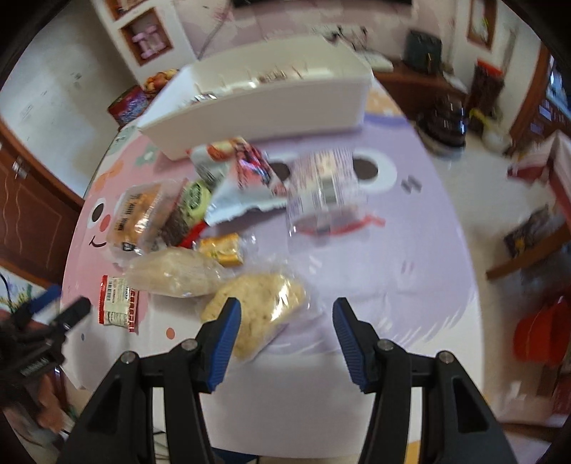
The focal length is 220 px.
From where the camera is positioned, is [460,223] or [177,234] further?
[460,223]

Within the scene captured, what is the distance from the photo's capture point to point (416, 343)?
15.1 centimetres

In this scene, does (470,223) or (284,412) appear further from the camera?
(470,223)

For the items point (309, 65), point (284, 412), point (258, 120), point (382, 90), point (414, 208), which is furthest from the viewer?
point (309, 65)

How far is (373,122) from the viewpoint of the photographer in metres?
0.256

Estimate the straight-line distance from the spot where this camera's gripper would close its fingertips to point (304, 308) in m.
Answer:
0.058

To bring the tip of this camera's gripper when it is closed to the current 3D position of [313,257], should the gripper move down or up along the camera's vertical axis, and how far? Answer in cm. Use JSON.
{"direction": "up", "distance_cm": 2.6}

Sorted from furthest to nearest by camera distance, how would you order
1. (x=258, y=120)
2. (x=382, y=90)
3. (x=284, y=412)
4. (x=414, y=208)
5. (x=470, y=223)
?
(x=470, y=223) → (x=382, y=90) → (x=258, y=120) → (x=414, y=208) → (x=284, y=412)

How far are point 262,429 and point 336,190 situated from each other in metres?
0.223

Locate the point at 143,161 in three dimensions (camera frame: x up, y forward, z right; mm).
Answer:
(156, 321, -266)

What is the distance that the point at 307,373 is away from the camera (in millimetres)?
160

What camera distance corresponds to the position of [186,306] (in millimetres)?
200

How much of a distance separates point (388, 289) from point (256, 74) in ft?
1.498

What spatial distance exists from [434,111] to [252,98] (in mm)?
1257

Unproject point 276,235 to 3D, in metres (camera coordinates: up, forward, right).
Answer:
(0.011, 0.213, -0.010)

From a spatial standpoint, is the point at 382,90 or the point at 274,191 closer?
the point at 274,191

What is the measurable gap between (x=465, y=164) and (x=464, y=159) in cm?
4.4

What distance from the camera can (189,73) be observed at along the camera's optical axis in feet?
1.030

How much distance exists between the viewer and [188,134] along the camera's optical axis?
0.242m

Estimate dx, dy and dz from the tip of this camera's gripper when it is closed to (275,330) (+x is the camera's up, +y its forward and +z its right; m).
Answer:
(-0.031, 0.035, -0.010)

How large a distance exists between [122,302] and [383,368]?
267 mm

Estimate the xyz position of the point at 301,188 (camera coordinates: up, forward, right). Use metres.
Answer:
(0.051, 0.193, 0.013)

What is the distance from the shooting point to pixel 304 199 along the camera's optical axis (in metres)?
0.189

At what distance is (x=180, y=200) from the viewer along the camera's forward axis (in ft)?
0.743

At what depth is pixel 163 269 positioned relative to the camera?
5.93 inches

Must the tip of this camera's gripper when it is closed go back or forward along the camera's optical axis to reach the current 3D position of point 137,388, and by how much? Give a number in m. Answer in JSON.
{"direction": "back", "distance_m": 0.080}

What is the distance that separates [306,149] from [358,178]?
0.077 metres
